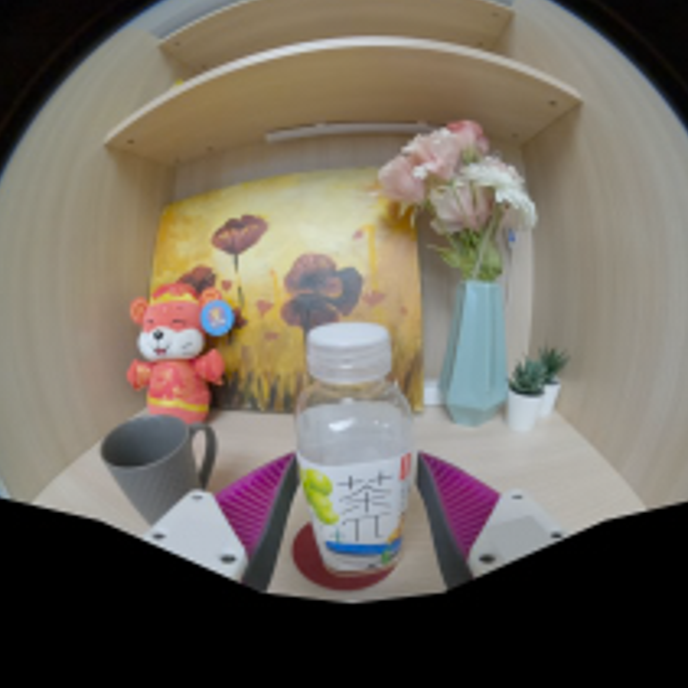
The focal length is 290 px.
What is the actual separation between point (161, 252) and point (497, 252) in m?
0.580

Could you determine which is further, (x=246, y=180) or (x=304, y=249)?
(x=246, y=180)

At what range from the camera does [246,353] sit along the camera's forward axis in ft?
1.429

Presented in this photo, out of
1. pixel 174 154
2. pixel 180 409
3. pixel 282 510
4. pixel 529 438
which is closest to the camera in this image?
pixel 282 510

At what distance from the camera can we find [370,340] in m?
0.123

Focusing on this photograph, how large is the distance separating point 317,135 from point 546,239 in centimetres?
45.4

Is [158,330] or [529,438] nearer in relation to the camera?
[529,438]

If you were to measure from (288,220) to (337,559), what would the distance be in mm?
445

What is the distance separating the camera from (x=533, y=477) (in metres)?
0.239

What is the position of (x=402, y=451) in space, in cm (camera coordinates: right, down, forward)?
(2.8, 5.1, 12.7)

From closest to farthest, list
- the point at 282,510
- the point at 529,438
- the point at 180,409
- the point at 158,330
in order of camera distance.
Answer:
the point at 282,510
the point at 529,438
the point at 158,330
the point at 180,409

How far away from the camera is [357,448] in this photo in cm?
11.9

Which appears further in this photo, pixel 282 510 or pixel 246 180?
pixel 246 180

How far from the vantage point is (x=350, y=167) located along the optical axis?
440 mm

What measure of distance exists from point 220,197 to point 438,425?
1.761 ft

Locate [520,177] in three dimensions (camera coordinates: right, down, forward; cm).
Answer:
(23.9, -22.9, 28.3)

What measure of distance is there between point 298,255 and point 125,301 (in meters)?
0.332

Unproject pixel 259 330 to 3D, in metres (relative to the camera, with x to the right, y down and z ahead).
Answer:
(-0.132, -0.020, 0.431)

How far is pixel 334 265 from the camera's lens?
41.4cm

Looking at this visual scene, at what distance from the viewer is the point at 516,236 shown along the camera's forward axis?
0.434 meters

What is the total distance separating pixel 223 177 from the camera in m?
0.466

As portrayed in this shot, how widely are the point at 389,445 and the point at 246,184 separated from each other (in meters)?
0.496

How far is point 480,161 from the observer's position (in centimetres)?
28.0
